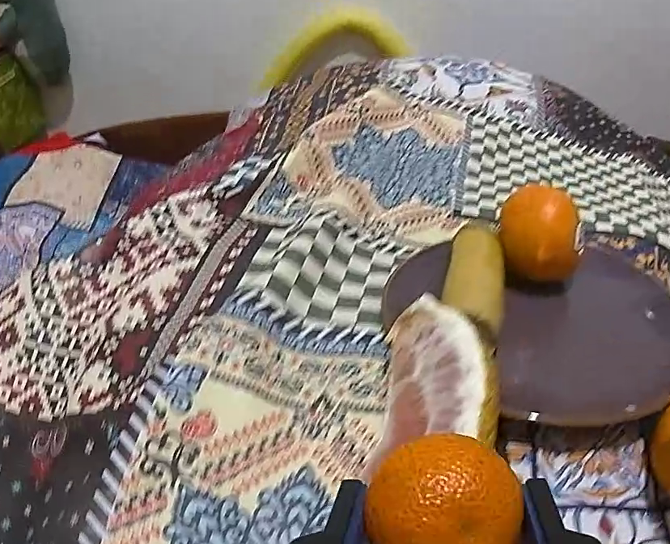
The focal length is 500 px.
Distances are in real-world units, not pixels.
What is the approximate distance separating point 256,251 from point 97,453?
17.6 centimetres

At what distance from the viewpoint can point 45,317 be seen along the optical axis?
29.0 cm

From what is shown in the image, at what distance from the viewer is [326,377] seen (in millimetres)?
253

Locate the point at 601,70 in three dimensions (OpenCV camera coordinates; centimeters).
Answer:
(77.1, -66.9, 130.4)

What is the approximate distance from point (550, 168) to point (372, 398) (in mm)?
359

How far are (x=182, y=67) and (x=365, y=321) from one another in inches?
54.55

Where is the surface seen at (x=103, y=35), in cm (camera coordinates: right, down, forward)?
(-74.7, -75.1, 130.7)

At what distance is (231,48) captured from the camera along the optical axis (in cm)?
136.0

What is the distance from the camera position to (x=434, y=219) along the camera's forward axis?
403 mm

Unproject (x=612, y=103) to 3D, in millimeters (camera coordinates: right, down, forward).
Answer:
(844, -589, 1367)

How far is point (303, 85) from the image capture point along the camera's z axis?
67.4 centimetres

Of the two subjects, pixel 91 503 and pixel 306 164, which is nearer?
pixel 91 503

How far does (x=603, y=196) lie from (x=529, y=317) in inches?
8.66

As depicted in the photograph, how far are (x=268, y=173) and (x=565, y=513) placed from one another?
0.328 m

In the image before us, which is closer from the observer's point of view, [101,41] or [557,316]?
[557,316]

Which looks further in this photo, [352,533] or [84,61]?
[84,61]

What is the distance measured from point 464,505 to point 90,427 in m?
0.201

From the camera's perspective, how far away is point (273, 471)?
0.676 ft

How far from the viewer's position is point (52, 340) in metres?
0.282

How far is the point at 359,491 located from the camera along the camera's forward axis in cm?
10.5

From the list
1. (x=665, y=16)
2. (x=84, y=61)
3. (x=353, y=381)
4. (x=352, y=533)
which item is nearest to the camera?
(x=352, y=533)

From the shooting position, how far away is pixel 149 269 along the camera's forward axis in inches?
12.16

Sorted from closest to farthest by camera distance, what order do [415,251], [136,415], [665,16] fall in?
[136,415], [415,251], [665,16]
